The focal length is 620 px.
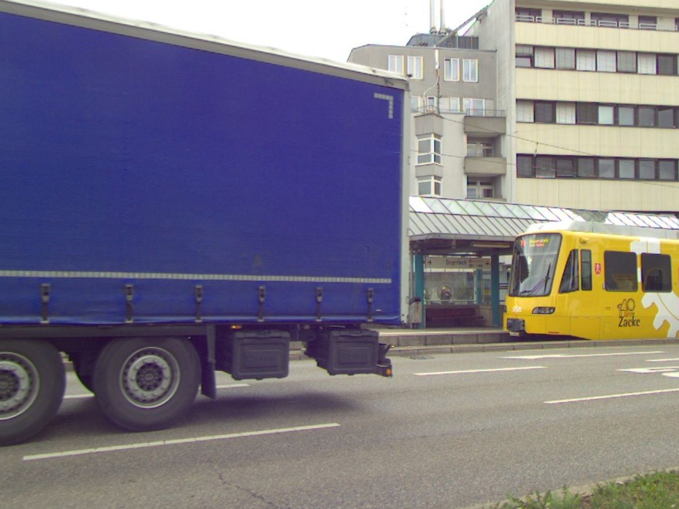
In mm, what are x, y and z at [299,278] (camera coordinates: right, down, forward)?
(-448, 265, 6960)

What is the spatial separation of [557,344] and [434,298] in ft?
31.4

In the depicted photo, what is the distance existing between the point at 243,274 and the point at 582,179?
142 feet

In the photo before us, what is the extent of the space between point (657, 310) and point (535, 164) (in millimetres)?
26736

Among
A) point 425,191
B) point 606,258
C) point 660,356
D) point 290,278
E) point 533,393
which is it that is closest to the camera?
point 290,278

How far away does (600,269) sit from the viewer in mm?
18754

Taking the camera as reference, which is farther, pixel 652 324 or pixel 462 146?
pixel 462 146

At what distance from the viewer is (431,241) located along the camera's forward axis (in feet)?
25.6

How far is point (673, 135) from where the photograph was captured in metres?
46.6

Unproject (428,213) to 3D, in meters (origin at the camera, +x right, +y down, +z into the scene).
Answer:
(1.11, -0.48, 7.79)

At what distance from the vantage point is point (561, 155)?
45600 mm

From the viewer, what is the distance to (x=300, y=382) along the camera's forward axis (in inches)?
368

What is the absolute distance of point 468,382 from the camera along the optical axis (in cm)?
937

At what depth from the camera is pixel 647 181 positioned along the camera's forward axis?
46.2 metres

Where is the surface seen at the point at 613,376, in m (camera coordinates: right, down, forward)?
(4.40, 1.88, 9.93)

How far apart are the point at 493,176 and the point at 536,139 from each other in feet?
12.6

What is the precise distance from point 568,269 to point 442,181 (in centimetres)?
1209

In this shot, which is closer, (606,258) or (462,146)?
(606,258)

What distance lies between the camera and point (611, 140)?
1801 inches

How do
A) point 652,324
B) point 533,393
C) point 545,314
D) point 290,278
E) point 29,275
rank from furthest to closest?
point 652,324
point 545,314
point 533,393
point 290,278
point 29,275

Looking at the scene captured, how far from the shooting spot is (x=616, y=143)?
45843 mm

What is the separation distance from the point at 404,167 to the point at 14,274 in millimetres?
4427
